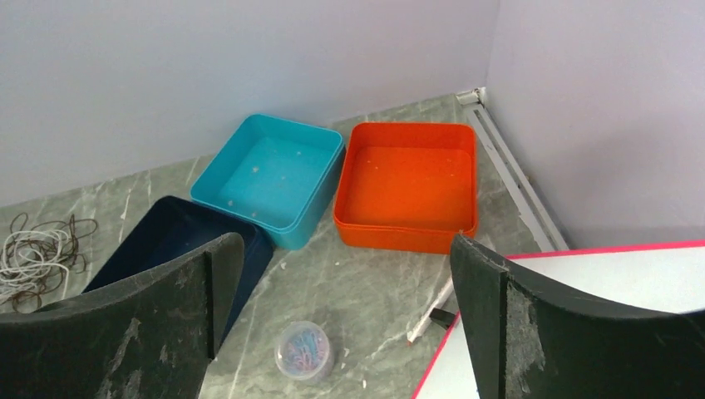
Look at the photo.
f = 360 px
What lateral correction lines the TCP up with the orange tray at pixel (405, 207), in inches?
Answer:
2.8 in to the right.
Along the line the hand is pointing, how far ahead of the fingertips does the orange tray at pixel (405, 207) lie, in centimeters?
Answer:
~24.8 cm.
